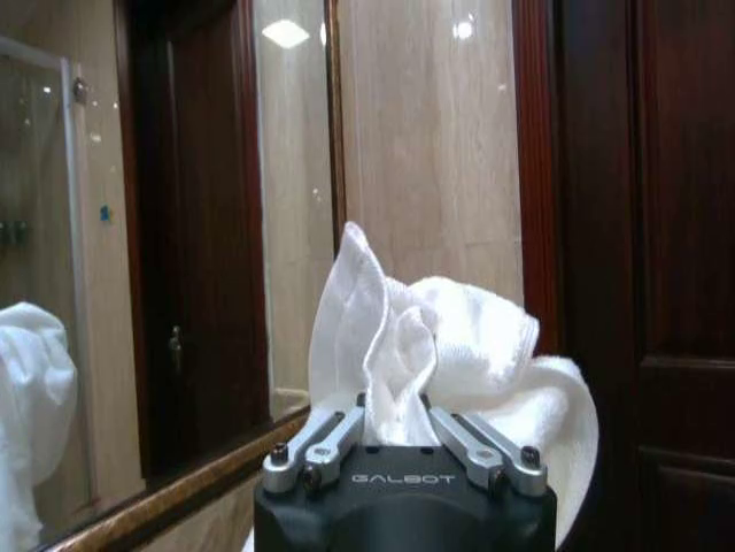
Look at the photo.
Query: Need depth of point (85,338) from the camera.
Result: 163.9 centimetres.
Query: Need depth of point (405,109) from the camera.
Result: 89.7 centimetres.
Query: Need depth of point (296,47) from the camera.
Result: 104.3 centimetres.
Query: Need depth of point (578,298) from the camera.
Result: 79.4 centimetres.
Query: Need depth of point (255,337) from the camera.
Result: 111.2 centimetres.
Query: Need depth of point (360,298) from the camera.
Result: 20.5 centimetres.
Query: I'm wondering how far point (405,109) is from point (200,150).
Result: 73.0 centimetres.
